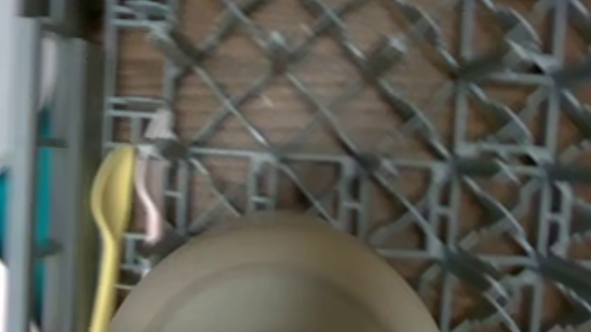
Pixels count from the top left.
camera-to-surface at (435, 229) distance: 0.328 metres.
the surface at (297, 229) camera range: 0.087 metres.
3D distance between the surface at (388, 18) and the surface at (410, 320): 0.272 metres.
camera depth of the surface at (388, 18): 0.328 metres.
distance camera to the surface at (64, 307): 0.281 metres.
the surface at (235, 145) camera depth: 0.326 metres.
